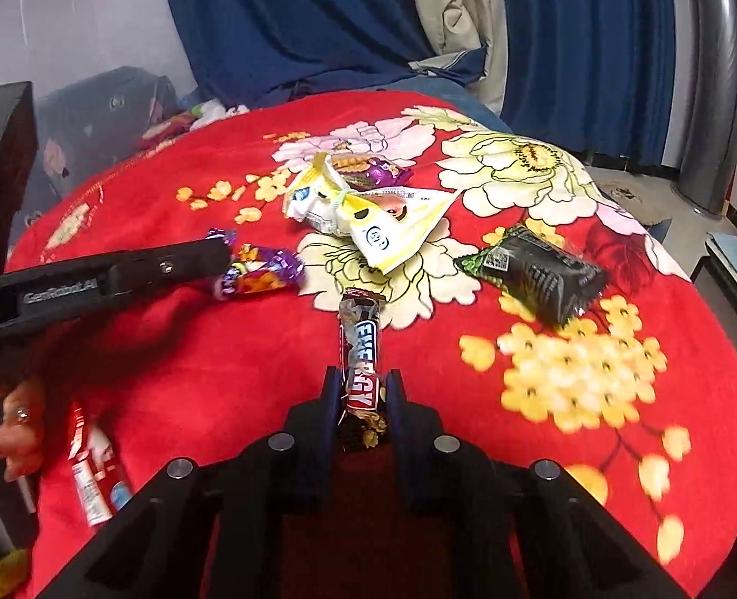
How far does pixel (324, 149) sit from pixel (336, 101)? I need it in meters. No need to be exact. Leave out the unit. 0.20
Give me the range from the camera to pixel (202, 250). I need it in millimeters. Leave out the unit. 141
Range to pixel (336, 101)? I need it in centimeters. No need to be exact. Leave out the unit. 45
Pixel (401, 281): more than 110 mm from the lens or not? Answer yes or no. yes
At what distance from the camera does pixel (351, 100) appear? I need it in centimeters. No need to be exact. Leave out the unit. 44
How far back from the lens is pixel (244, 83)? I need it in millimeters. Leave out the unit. 1145
